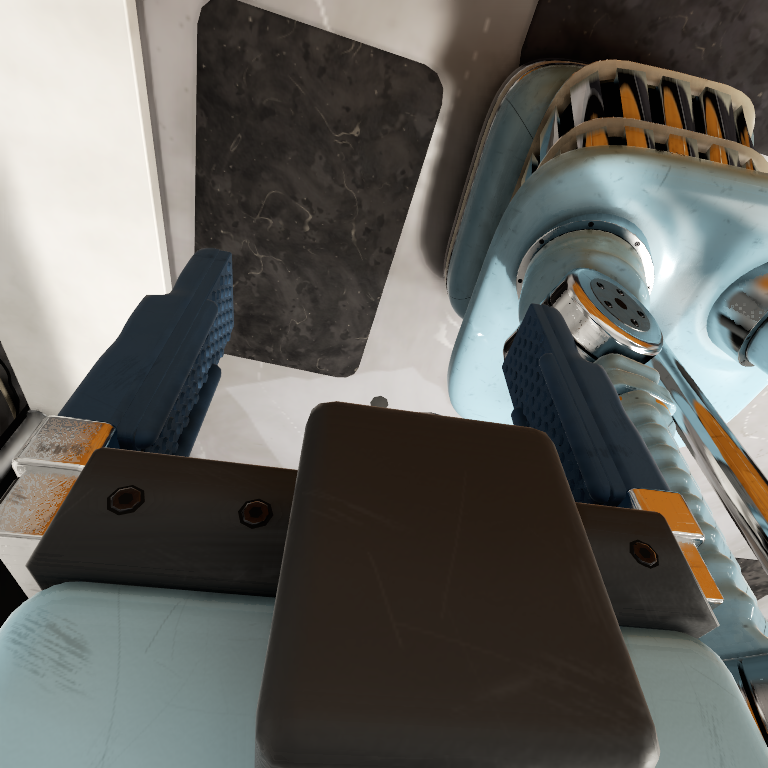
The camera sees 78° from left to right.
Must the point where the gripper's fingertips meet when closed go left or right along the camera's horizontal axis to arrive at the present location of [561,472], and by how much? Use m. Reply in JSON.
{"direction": "right", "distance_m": 0.022}

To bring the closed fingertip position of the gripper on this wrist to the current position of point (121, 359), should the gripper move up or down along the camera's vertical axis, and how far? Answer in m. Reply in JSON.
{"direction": "down", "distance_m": 0.018}

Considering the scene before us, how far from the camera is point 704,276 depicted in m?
0.620

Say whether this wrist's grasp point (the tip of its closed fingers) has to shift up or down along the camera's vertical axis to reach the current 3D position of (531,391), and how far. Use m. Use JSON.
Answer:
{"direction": "down", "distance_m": 0.026}

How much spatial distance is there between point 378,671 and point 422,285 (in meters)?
1.126

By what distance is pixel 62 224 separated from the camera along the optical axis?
0.822m

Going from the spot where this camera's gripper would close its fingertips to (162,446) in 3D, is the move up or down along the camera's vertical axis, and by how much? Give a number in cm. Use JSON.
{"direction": "down", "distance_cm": 3.7}

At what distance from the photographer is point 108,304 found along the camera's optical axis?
0.930 metres

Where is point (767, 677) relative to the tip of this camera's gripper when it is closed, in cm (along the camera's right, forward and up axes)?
(18.5, 6.7, -16.3)

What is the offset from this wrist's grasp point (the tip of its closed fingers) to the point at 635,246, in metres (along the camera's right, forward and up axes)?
(0.294, 0.389, 0.137)

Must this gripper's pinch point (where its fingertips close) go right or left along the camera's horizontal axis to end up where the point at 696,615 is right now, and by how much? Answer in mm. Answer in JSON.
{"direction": "right", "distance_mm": 47}

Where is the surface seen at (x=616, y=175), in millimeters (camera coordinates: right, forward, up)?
(267, 540, 240)

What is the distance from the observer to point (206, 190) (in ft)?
3.184

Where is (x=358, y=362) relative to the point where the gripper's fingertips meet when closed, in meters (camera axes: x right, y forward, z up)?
(-0.068, 1.123, 0.035)

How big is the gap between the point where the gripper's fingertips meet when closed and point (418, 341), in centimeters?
108.9

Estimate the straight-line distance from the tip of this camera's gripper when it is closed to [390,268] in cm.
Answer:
97.3

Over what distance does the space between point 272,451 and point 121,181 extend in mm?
943

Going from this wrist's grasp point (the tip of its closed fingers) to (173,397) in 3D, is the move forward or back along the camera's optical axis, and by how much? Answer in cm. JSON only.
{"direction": "back", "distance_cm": 6.0}

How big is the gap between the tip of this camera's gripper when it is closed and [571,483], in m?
0.080
